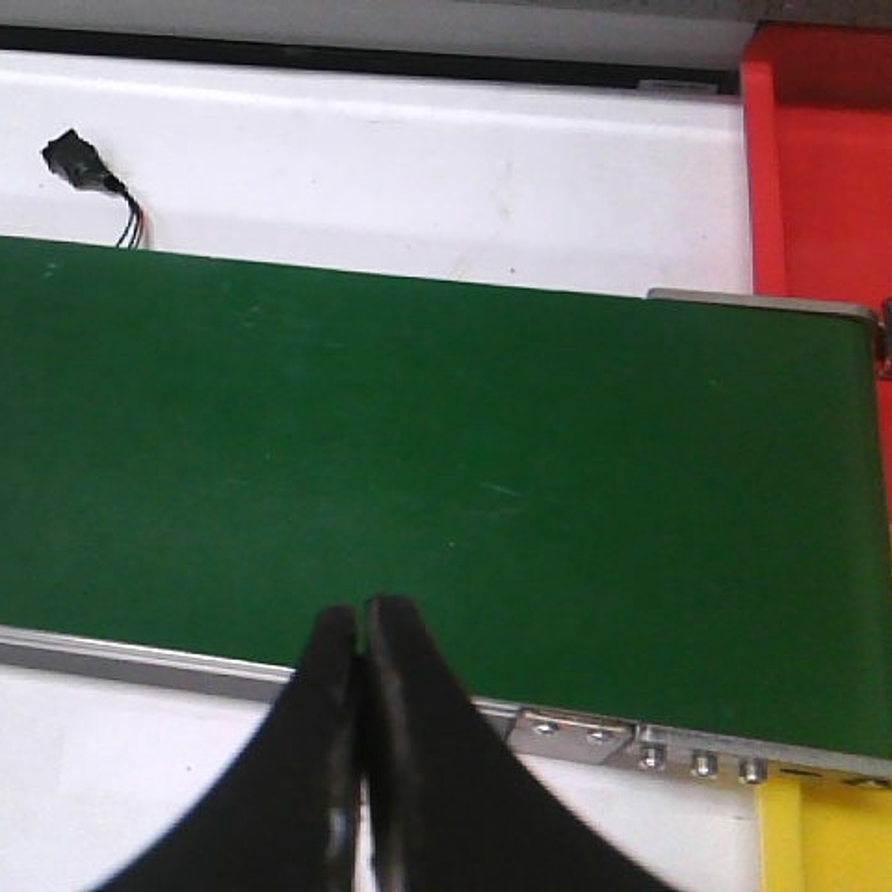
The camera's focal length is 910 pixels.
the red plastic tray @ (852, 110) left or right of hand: right
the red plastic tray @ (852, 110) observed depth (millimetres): 450
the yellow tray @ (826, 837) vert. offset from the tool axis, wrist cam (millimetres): down by 170
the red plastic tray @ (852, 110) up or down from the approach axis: up
